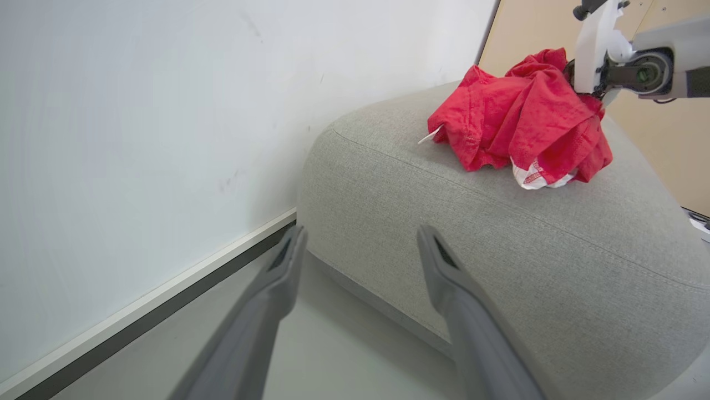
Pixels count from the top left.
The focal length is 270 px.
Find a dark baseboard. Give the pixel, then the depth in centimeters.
(170, 306), 46 centimeters
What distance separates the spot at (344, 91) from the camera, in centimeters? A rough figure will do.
63 centimeters
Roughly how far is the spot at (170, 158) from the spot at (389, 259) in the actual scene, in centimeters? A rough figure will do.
34 centimeters
